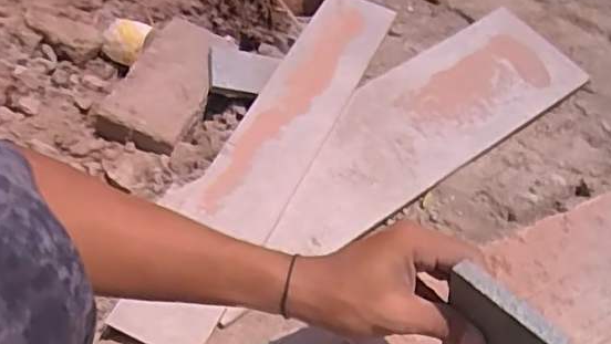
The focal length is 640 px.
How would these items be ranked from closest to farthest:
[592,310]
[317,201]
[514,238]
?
[592,310] < [514,238] < [317,201]

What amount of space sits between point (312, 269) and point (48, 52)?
2.170 ft

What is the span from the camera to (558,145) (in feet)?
2.713

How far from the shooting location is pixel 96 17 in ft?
3.173

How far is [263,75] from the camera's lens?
0.884 meters

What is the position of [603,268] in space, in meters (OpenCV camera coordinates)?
(0.269, 0.087, 0.569)

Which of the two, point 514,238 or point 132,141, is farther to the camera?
point 132,141

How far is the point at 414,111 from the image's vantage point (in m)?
0.834

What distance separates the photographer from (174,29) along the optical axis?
92.7 cm

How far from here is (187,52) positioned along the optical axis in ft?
2.925

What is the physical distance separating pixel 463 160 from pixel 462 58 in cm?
18.4

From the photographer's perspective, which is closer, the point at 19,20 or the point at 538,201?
the point at 538,201

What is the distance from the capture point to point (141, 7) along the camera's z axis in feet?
3.278

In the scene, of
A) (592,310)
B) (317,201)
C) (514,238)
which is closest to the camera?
(592,310)

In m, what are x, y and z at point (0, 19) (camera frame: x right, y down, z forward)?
(-0.422, -0.211, 0.904)

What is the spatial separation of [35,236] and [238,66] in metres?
0.709

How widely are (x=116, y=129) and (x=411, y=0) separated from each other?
589 mm

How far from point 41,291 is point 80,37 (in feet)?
2.656

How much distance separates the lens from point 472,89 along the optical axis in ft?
2.835

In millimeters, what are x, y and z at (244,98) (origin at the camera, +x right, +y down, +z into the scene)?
(-84, -100, 886)

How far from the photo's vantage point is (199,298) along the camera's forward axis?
41.2 centimetres

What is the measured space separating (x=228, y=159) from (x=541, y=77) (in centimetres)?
45.7
